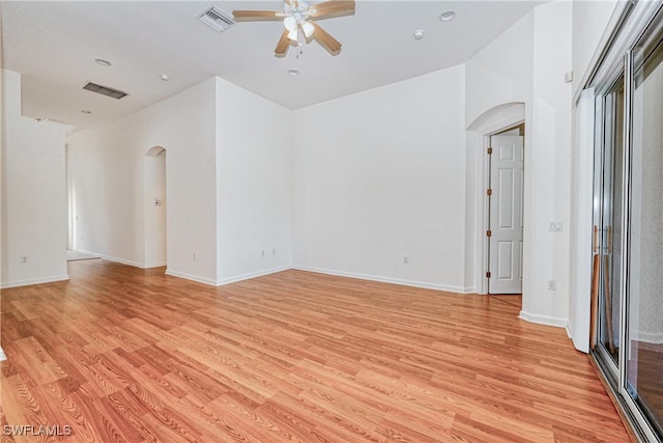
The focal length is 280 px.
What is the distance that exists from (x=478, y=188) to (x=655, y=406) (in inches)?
123

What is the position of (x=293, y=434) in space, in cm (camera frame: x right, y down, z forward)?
(-21, 118, 153)

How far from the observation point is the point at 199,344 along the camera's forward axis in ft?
8.44

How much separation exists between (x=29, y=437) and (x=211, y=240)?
10.9 ft

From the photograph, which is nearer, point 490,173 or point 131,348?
point 131,348

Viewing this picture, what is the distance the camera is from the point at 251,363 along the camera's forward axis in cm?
225

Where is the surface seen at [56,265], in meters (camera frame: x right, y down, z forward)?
(-5.09, 0.81, 5.09)

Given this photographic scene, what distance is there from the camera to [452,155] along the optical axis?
14.0 ft

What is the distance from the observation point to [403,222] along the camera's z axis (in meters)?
4.72

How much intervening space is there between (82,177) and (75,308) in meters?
6.27

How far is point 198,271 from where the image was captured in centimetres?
493

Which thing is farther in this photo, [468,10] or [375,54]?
[375,54]

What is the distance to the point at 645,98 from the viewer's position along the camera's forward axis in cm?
169

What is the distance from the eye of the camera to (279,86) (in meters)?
4.95

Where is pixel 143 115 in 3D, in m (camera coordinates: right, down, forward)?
(-4.07, -2.29, 5.96)

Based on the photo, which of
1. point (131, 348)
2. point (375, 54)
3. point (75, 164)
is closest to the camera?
point (131, 348)

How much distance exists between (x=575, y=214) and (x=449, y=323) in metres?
1.62

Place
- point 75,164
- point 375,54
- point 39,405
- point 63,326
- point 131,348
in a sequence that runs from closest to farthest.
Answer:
point 39,405 < point 131,348 < point 63,326 < point 375,54 < point 75,164

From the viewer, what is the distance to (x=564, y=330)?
285 centimetres

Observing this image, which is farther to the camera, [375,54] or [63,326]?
[375,54]

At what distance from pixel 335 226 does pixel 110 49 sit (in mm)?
4306

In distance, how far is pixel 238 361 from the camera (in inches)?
90.0

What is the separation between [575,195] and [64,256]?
7813 millimetres
